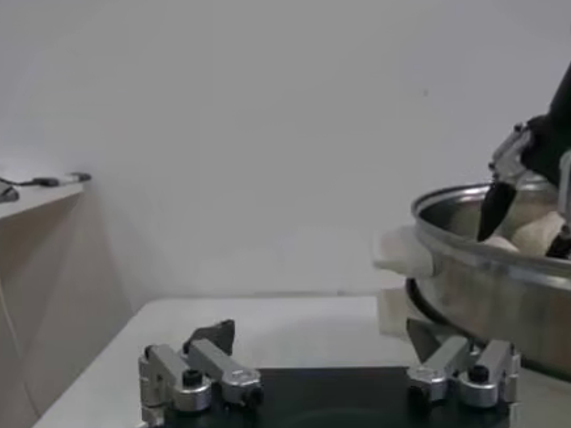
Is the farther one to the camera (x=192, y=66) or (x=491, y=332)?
(x=192, y=66)

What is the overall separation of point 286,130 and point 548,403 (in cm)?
51.3

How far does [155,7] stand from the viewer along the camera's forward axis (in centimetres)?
65.7

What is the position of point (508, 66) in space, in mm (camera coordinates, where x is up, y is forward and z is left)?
(214, 618, -324)

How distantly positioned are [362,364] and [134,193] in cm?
45.7

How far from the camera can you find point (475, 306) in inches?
11.03

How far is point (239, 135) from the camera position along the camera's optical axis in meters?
0.69

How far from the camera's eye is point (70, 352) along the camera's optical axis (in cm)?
80.9

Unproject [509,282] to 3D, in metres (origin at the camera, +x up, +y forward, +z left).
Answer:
(-0.041, 0.253, -0.135)

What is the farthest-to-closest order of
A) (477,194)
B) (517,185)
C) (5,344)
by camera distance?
(5,344)
(477,194)
(517,185)

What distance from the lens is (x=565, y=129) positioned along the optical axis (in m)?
0.30

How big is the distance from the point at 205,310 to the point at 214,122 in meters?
0.30

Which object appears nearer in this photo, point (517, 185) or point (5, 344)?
point (517, 185)

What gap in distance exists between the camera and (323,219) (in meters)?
0.70

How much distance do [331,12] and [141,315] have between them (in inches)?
21.55

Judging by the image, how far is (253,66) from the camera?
66.0cm

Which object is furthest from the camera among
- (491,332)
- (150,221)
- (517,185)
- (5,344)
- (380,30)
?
(5,344)

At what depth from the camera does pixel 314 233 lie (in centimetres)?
70.9

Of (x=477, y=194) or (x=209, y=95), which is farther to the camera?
(x=209, y=95)

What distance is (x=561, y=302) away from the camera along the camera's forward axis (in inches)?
9.17

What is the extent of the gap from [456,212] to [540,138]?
0.13m

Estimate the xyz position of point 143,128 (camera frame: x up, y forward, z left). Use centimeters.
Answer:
(13.7, 70.0, 22.6)

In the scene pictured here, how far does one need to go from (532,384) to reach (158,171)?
607mm
